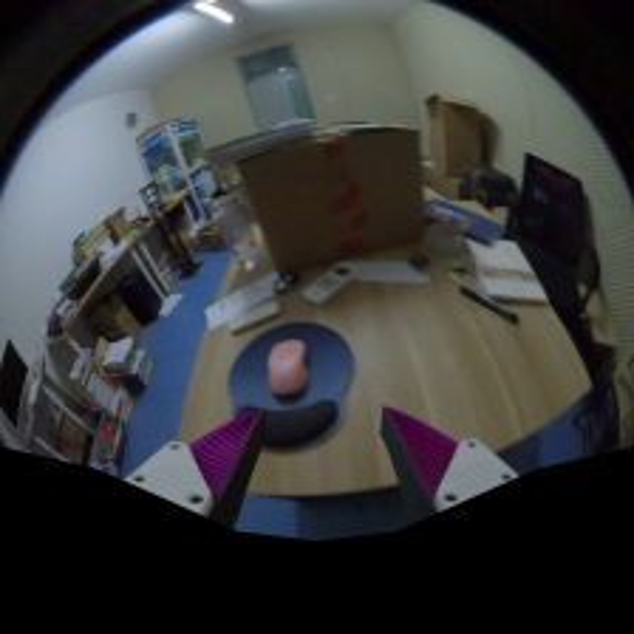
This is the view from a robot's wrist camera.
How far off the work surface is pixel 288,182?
Its height is 0.233 metres.
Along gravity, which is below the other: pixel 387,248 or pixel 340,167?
Pixel 387,248 is lower.
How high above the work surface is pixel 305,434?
Its height is 0.020 metres.
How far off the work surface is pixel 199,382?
Its height is 0.000 metres.
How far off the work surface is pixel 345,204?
It's 0.149 metres up.
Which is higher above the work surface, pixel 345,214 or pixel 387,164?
Pixel 387,164 is higher.
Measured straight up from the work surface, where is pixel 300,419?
It's 0.027 metres up.
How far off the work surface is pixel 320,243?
It's 0.063 metres up.
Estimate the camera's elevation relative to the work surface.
The camera is at 0.351 metres.
